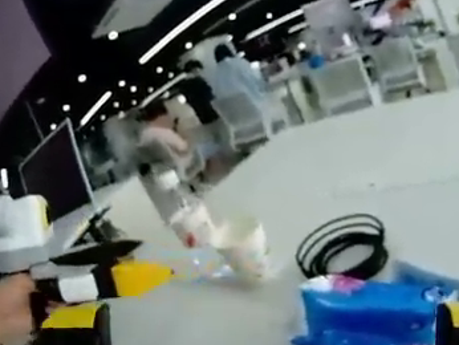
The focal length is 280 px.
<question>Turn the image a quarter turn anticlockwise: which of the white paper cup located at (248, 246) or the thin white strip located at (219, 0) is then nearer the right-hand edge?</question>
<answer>The white paper cup</answer>
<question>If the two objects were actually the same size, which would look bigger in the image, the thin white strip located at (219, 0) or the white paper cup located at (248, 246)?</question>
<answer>The white paper cup</answer>
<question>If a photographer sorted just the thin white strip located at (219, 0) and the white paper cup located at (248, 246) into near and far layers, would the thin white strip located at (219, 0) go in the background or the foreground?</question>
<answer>The background</answer>
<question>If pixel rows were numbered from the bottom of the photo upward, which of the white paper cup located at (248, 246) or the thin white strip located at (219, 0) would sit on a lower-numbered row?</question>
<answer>The white paper cup</answer>
